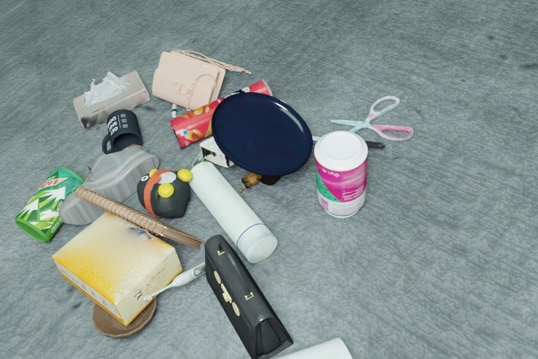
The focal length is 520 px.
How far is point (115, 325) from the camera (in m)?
0.908
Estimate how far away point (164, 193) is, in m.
0.998
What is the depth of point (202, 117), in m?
1.131
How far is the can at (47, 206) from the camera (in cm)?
109.3
